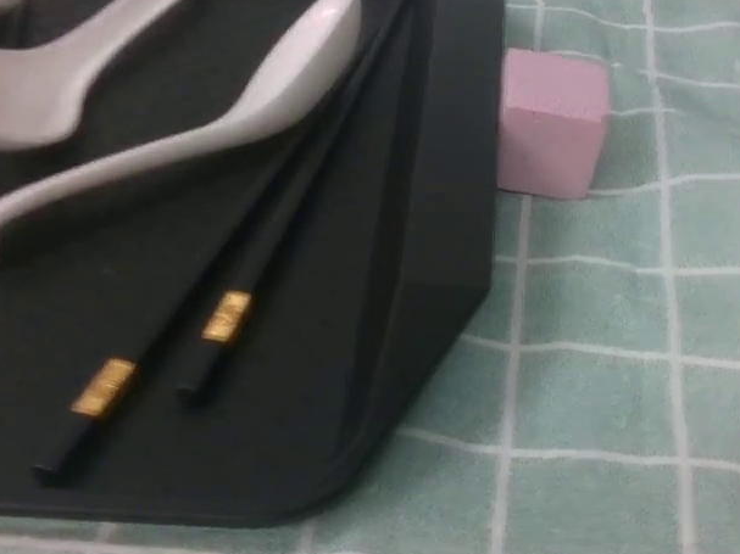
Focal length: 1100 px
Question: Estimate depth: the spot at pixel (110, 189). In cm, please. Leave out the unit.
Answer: 32.0

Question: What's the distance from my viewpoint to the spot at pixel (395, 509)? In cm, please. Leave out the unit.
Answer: 24.0

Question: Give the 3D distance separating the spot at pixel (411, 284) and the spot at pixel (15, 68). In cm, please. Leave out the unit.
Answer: 15.6

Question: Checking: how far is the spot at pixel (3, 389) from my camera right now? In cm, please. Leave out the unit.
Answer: 26.5

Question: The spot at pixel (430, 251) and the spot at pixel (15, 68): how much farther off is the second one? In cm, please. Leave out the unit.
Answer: 7.6

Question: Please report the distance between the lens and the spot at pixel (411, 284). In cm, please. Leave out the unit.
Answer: 26.0

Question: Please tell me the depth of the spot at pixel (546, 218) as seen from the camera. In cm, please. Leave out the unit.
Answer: 31.8

